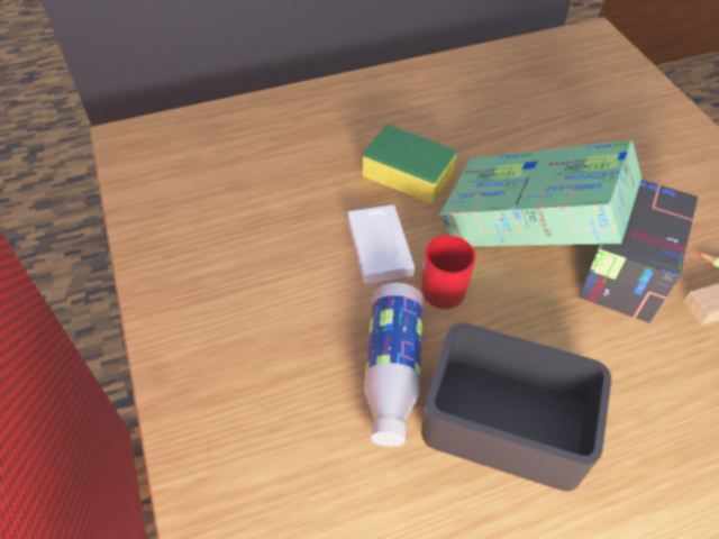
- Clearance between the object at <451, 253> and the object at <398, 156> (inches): 4
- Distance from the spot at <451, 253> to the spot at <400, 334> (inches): 5
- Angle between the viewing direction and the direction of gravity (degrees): 38
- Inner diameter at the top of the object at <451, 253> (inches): 2
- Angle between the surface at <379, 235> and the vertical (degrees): 89
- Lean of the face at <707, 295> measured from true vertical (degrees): 90
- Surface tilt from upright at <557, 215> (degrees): 0
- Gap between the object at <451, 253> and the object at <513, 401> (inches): 2
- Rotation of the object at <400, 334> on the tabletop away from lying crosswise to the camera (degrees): 85
